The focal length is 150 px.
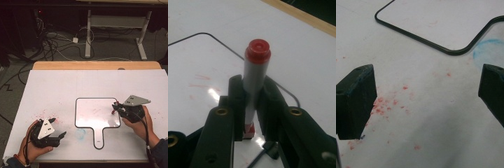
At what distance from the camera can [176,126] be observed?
0.149 metres

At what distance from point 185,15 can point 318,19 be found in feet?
1.100

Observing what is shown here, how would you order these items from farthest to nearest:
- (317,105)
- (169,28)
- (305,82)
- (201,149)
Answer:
(169,28) → (305,82) → (317,105) → (201,149)

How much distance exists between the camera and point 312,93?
22.0 centimetres

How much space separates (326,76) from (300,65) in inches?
1.69

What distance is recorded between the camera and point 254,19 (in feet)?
1.067

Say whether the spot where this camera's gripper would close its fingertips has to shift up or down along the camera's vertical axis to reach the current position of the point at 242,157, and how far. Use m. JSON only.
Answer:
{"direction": "down", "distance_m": 0.062}

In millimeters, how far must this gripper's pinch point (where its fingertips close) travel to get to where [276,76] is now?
123

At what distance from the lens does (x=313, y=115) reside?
7.68 inches

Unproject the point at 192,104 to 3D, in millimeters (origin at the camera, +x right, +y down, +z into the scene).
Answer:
(-69, 24, 168)

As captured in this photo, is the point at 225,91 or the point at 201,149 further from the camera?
the point at 225,91

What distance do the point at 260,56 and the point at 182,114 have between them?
0.126 metres

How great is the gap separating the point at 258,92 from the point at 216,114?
0.031 meters

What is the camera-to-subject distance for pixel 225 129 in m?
0.062

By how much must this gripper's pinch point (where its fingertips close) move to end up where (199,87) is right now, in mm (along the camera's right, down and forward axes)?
(-64, -5, 72)

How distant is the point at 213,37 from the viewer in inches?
10.12

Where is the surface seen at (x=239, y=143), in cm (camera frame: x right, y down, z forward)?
(-1.3, 5.9, 15.1)

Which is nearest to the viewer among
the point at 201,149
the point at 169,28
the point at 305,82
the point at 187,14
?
the point at 201,149

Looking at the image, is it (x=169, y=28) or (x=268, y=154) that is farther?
(x=169, y=28)

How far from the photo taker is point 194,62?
0.212 m

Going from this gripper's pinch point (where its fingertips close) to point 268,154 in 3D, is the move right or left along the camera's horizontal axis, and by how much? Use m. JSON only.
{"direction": "right", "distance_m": 0.018}

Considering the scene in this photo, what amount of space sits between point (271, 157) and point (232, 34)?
0.213 meters

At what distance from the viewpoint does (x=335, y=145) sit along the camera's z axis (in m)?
0.057

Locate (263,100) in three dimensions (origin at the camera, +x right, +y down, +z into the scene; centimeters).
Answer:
(0.6, 0.9, 8.7)

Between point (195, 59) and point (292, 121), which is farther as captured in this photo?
point (195, 59)

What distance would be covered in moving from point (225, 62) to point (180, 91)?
78mm

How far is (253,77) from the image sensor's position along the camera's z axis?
8.2 centimetres
